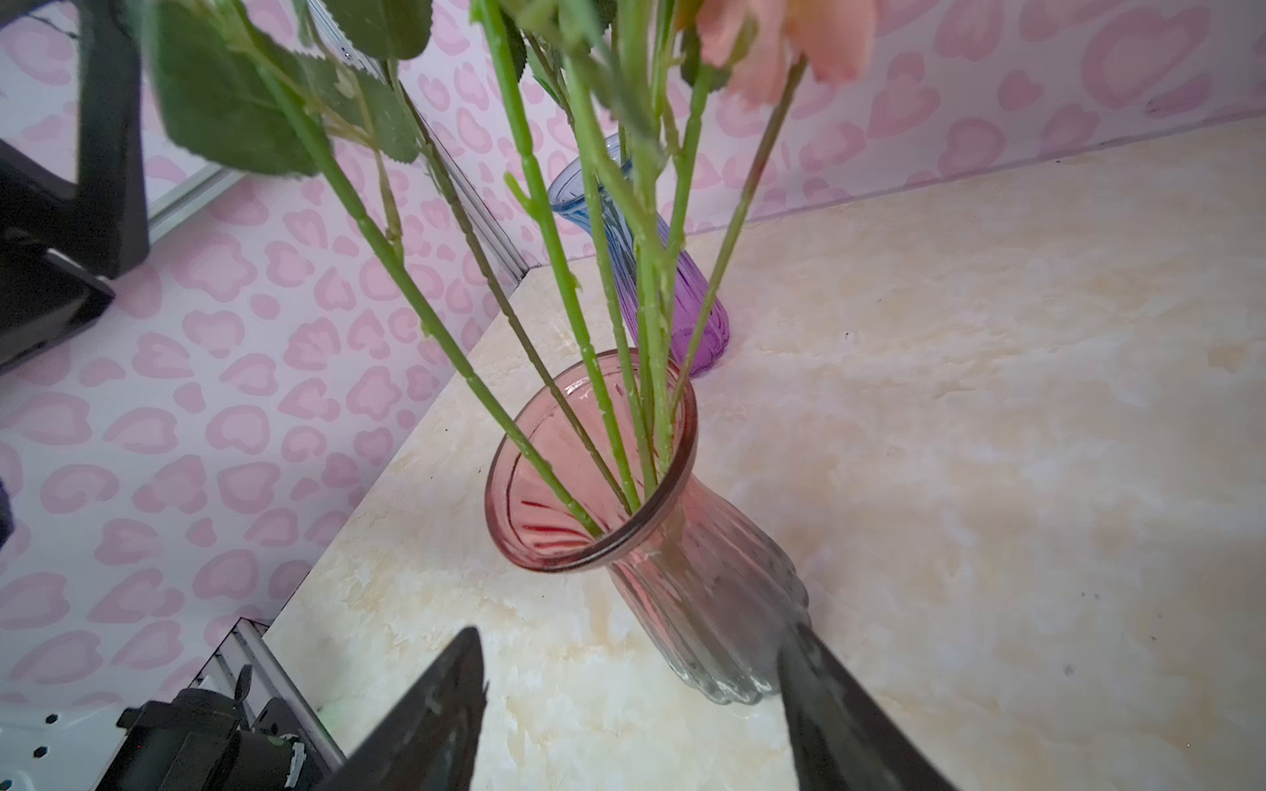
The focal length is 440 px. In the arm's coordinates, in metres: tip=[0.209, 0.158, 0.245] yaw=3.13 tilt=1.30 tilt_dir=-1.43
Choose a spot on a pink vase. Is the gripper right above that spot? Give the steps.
Pink vase: at (709, 586)
Going straight down, the gripper lands at: (835, 784)
Gap right in the image ≈ -0.019 m
Gap up in the image ≈ 0.064 m
Image right, in the arm's axes = (cos(yaw), sin(yaw)) = (cos(3.13), sin(3.13)) = (-1.000, 0.012)
Image up, in the arm's axes = (-sin(yaw), cos(yaw)) = (-0.012, -1.000)
Move = gap right × image right + gap up × image up = -0.019 × (-1.000, 0.012) + 0.064 × (-0.012, -1.000) = (0.018, -0.064) m
Goal = tip + move = (0.209, 0.158) + (0.018, -0.064) = (0.227, 0.094) m
Distance to move = √(0.018² + (-0.064)²) = 0.066 m
Lined up (within 0.02 m)? 0.066 ≥ 0.02, so no
